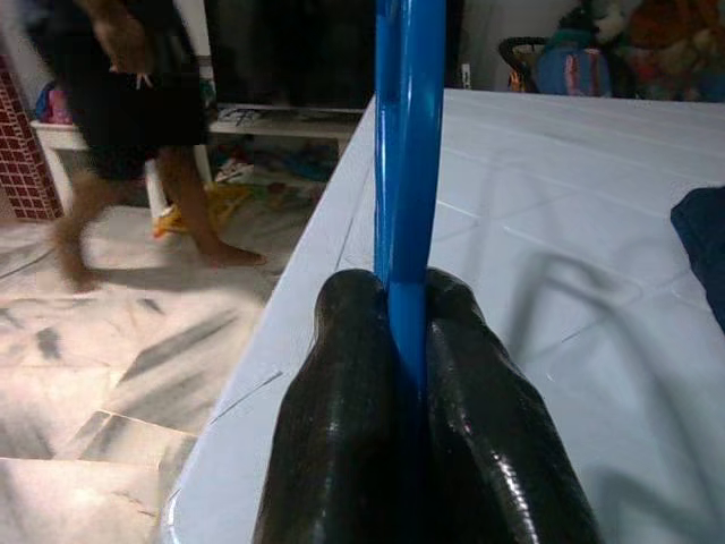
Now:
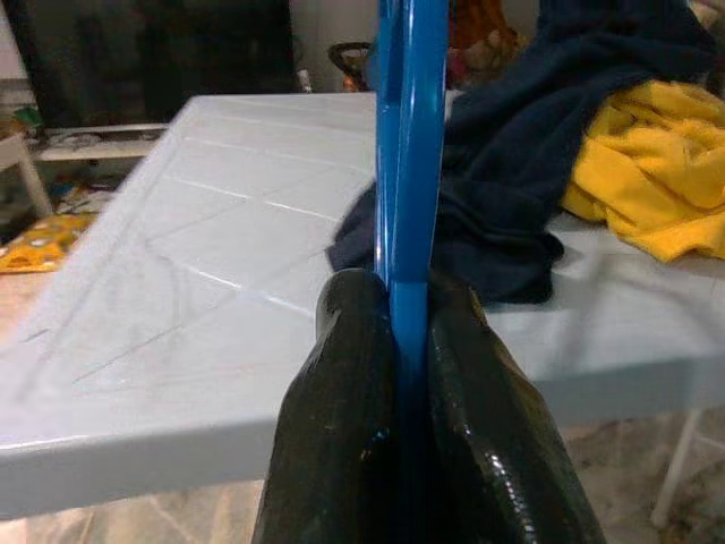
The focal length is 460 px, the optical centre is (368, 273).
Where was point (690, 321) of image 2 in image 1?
out of view
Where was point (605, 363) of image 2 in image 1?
out of view
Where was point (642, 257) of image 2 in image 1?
out of view
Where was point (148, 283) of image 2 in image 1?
hidden
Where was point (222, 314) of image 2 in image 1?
hidden
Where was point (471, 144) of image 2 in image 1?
out of view
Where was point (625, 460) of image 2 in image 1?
out of view
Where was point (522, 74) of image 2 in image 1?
out of view
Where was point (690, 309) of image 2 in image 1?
out of view
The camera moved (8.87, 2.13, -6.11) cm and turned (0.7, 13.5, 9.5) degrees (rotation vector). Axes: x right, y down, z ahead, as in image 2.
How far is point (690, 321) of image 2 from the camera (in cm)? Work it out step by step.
Match in image 1: out of view, so can't triangulate
Depth by eye ≈ 26.3 cm
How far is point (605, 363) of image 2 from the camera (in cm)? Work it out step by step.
Match in image 1: out of view, so can't triangulate
Depth by eye ≈ 23.2 cm
